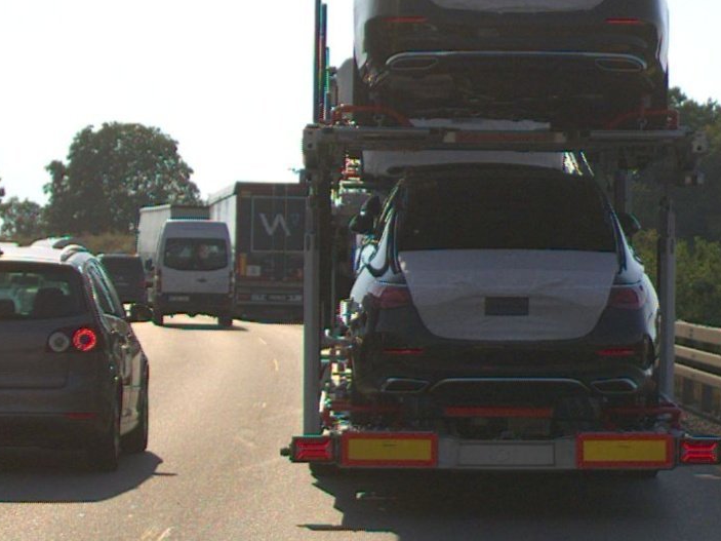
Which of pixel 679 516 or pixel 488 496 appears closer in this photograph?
pixel 679 516

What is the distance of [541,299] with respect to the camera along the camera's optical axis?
19949mm

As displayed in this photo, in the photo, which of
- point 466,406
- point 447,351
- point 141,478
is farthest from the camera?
point 141,478

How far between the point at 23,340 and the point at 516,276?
5.01m

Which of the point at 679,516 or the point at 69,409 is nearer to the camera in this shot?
the point at 679,516

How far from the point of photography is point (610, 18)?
65.4 ft

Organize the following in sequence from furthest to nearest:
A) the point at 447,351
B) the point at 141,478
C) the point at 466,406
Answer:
the point at 141,478
the point at 466,406
the point at 447,351

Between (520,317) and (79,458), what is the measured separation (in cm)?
685

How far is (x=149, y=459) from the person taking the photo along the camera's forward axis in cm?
2617

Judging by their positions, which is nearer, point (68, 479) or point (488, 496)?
point (488, 496)

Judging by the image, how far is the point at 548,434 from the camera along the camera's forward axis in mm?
21884

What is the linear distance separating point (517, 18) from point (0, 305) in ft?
17.7

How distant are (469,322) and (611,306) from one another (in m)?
0.82

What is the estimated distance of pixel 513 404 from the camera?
21.7 metres

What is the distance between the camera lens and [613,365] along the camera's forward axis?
20091mm

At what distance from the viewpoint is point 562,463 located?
20.2 m

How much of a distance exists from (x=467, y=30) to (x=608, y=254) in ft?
5.09

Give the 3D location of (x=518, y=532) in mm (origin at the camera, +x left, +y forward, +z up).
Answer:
(-879, 19606, -1450)

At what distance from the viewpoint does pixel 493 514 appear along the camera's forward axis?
811 inches

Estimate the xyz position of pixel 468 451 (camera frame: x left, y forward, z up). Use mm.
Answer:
(-616, 20120, -1029)

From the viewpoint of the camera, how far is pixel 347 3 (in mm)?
24466

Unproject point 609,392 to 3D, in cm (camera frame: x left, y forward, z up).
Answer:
(-143, 2010, -70)

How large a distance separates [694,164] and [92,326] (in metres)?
4.21
